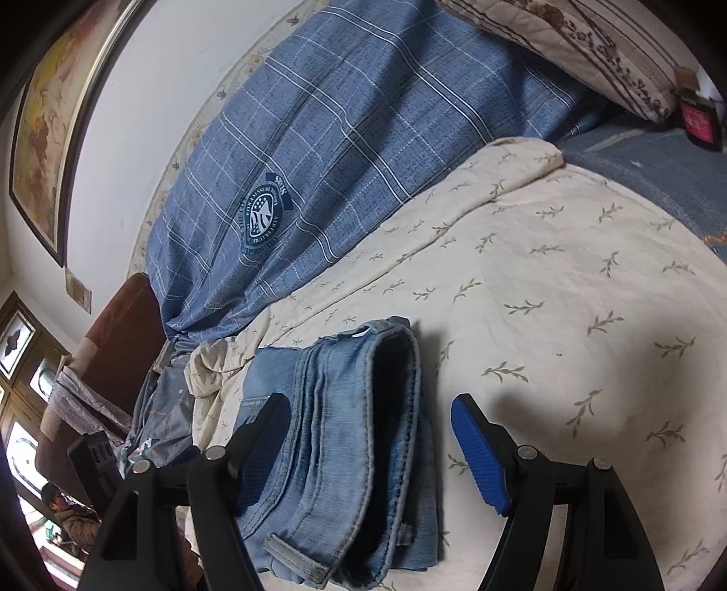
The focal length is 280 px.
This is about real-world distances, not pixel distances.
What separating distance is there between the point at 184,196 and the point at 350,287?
19.87 inches

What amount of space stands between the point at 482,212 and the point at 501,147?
11.0 cm

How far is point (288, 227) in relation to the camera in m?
0.470

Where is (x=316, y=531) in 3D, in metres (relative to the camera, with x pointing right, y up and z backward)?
(-0.030, -0.121, -0.124)

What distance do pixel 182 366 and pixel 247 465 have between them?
2.495 ft

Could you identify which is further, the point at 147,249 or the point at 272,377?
the point at 147,249

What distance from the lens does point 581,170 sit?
0.184 meters

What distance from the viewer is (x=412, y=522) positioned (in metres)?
0.121

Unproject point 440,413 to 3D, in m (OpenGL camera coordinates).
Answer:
(0.047, -0.061, -0.170)

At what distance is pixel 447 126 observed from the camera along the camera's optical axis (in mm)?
311

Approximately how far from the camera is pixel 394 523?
0.116 m

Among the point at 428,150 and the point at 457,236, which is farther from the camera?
the point at 428,150

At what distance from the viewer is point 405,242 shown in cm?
32.6

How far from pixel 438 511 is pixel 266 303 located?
0.518 m

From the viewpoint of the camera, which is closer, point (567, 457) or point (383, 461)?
point (567, 457)

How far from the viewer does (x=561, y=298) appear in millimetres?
146

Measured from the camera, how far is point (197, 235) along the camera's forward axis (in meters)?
0.555

